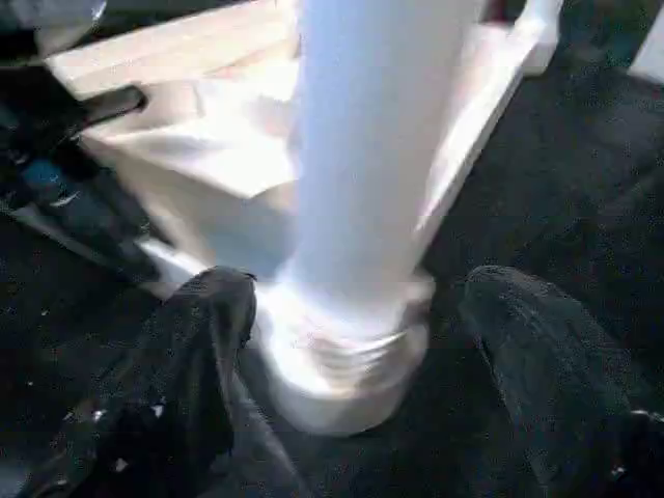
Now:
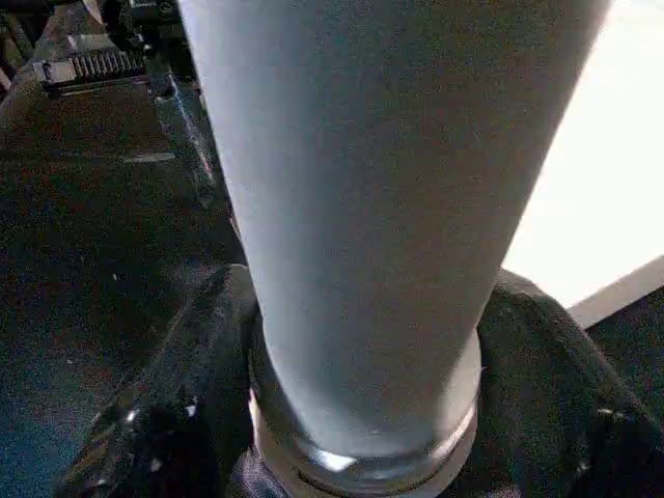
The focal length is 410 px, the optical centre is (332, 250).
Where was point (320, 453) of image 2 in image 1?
[278, 364]
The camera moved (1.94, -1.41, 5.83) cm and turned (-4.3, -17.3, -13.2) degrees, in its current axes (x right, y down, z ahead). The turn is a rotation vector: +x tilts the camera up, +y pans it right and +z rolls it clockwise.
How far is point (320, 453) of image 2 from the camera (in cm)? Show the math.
Match in image 1: (278, 364)
Lens distortion: small
Corrected for the turn = (278, 364) rotated by (4.3, 17.3, 13.2) degrees = (381, 330)
Disparity in y = 330 - 453 = -123 px
Pixels from centre = 330 - 250 = 80 px
Depth = (focal length × move down - pixels from centre × move ahead) / disparity = (410 × (-1.41) - 80 × 5.83) / (-123) = (-578.1 - 466.4) / (-123) = -1044.5 / (-123) = 8.5 cm
